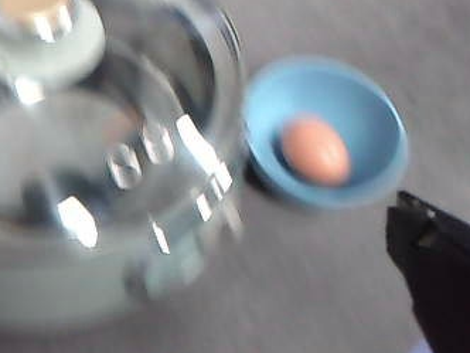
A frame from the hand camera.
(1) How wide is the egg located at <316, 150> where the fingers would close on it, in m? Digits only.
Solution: 0.043
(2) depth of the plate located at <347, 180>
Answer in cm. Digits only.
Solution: 47.3
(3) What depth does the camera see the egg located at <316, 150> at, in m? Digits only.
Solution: 0.474
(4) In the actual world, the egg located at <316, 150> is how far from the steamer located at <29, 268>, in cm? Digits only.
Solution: 24.2
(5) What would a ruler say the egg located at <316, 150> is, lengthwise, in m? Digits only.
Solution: 0.061
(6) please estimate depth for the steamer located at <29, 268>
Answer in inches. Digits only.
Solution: 12.2
